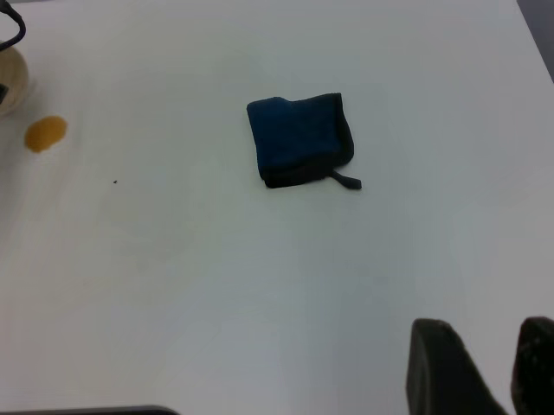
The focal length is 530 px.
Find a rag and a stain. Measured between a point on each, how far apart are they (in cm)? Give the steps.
Rag: pixel (299, 139), depth ~ 58.5 cm
Stain: pixel (45, 132), depth ~ 62.6 cm
Difference across the image ~ 29.7 cm
Depth difference = 62.6 - 58.5 = 4.1 cm
Distance = sqrt(difference across the image**2 + depth difference**2) = sqrt(29.7**2 + 4.1**2) = 30.0 cm
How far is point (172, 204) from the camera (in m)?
0.563
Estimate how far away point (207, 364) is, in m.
0.472
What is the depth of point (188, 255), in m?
0.531
